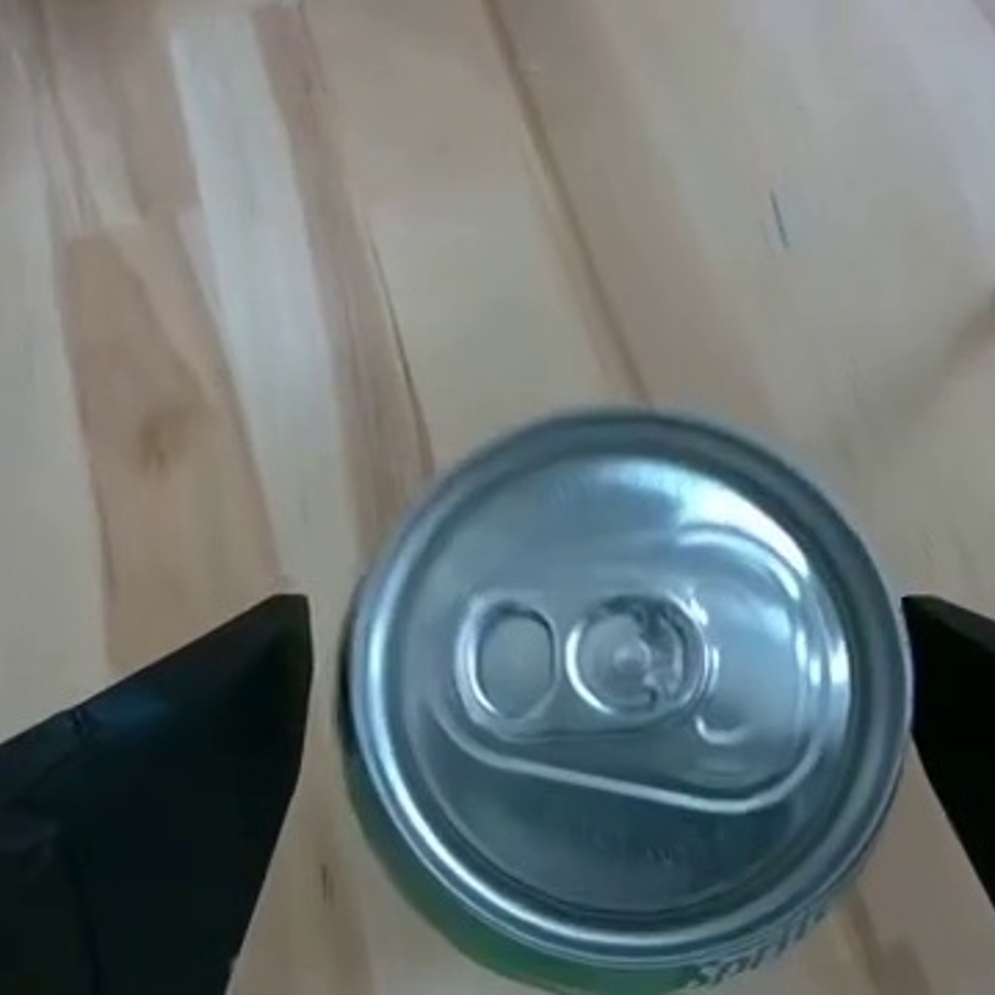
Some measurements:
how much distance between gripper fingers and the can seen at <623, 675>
0.6 centimetres

